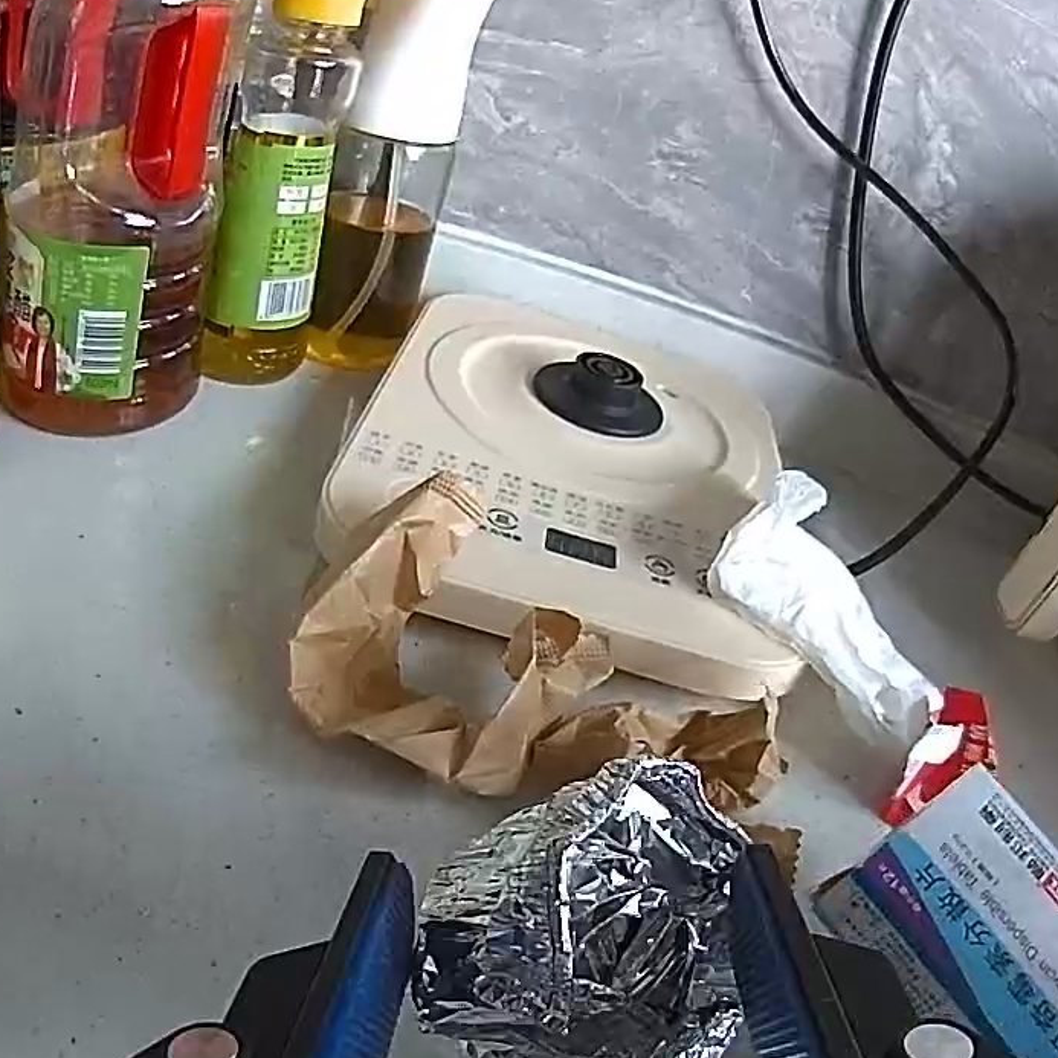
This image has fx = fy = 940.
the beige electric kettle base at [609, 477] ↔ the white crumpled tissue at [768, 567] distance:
2.8 in
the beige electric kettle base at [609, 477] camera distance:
13.5 in
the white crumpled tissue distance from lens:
12.1 in
